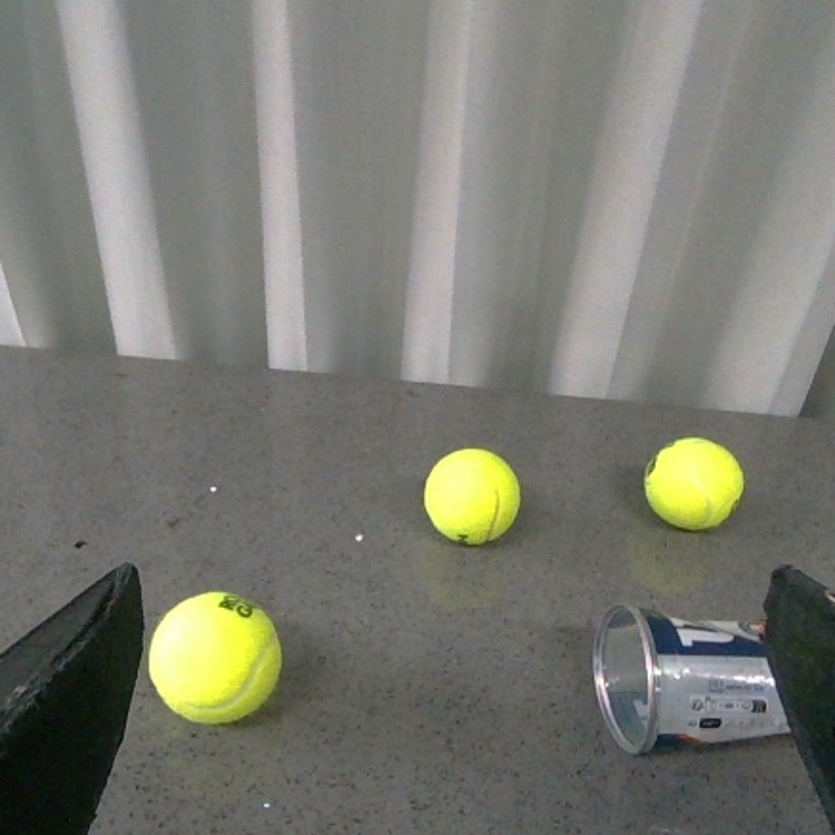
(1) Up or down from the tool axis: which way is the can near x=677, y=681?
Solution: down
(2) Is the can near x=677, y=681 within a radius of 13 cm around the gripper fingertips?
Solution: no
